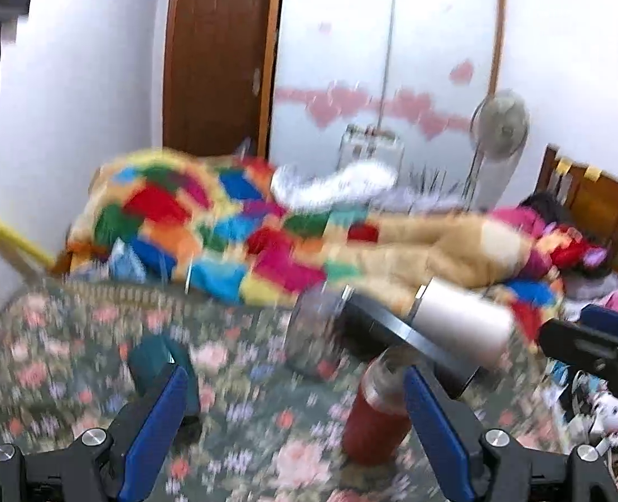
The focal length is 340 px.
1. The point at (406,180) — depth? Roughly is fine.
Maybe 2293 millimetres.
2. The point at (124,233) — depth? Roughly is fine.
Maybe 717 millimetres.
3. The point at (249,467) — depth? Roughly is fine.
Maybe 280 millimetres.
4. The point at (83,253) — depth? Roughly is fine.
Maybe 772 millimetres.
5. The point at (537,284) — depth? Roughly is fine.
Maybe 767 millimetres.
